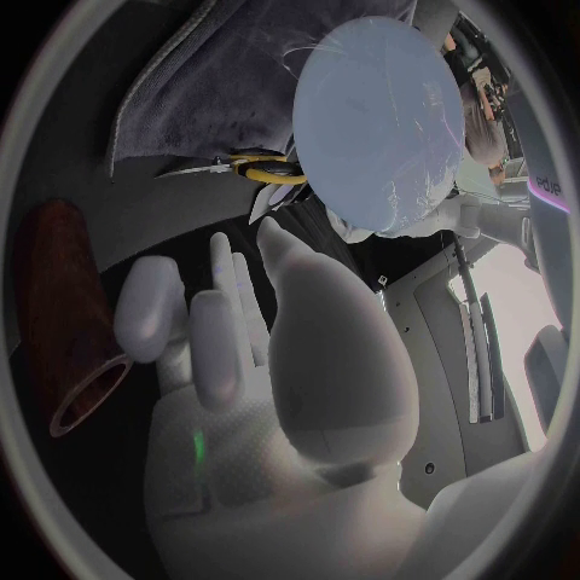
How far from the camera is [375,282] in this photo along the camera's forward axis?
8.233 feet

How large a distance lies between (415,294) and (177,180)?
2.631m

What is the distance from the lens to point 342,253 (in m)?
2.034

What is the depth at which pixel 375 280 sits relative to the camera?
2.504 meters

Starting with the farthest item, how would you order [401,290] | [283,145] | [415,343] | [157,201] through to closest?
[401,290], [415,343], [283,145], [157,201]

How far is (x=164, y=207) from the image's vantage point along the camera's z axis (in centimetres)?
16.3

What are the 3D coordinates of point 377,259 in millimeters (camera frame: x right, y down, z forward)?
(1478, -392, 2360)

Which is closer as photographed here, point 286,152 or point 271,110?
point 271,110

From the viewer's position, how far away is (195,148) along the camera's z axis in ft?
0.428

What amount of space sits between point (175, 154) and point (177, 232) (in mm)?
128

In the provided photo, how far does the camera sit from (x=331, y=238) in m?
1.908

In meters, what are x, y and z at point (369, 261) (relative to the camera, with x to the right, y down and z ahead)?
(1.347, -0.362, 2.415)

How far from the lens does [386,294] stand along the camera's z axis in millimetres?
2409

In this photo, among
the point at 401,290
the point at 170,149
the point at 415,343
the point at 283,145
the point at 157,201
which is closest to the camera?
the point at 170,149

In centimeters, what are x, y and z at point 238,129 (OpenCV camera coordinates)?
(-5.4, -14.8, 14.9)

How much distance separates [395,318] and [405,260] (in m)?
0.854

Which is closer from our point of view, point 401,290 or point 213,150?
point 213,150

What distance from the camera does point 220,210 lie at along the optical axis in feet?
0.922

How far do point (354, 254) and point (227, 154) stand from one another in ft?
8.457

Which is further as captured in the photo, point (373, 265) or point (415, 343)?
point (373, 265)

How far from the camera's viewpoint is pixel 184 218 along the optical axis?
0.212 metres

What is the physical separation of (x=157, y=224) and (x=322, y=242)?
1557mm

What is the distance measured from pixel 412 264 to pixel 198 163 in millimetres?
2969
